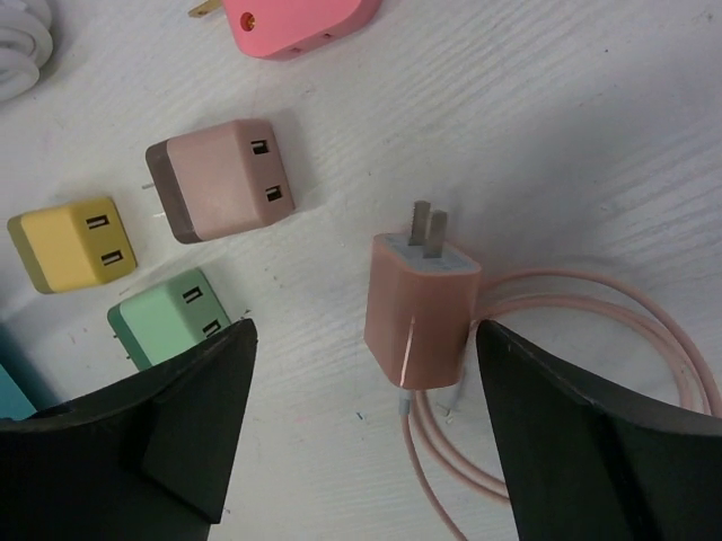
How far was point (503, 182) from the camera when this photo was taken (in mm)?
158

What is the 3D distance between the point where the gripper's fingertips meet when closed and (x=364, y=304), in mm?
43

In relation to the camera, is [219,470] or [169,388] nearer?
[169,388]

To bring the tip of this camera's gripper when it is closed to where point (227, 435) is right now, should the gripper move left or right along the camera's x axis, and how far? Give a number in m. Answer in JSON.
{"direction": "left", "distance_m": 0.037}

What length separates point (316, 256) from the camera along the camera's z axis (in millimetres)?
192

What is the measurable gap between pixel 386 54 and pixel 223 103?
71 mm

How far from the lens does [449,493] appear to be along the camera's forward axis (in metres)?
0.21

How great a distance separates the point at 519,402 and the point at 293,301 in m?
0.12

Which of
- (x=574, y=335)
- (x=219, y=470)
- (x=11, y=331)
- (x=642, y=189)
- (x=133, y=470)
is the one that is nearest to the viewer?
(x=133, y=470)

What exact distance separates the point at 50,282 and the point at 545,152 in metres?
0.23

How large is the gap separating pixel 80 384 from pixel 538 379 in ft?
0.95

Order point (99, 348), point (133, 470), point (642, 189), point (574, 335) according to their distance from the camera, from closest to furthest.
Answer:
point (133, 470) → point (642, 189) → point (574, 335) → point (99, 348)

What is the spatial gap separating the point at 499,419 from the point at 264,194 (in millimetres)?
112

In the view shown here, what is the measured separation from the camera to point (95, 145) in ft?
0.69

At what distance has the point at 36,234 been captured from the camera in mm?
204

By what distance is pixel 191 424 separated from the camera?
0.317ft

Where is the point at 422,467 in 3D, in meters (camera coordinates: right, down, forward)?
(0.025, 0.092, 0.213)

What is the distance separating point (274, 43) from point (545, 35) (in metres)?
0.09

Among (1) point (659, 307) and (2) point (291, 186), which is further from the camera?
(2) point (291, 186)

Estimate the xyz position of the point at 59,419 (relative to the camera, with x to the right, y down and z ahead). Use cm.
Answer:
(-4.8, 2.2, 6.7)

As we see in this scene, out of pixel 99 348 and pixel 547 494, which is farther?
pixel 99 348

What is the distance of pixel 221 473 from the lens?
116 millimetres

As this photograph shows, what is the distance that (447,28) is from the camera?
0.15 meters

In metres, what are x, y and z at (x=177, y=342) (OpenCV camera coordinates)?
(-0.087, 0.029, 0.200)

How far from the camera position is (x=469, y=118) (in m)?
0.15

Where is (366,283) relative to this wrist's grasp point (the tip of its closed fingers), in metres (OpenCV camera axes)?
(0.000, -0.015, 0.039)

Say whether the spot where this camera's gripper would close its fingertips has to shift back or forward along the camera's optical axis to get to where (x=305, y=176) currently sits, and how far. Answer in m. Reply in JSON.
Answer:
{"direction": "forward", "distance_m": 0.031}
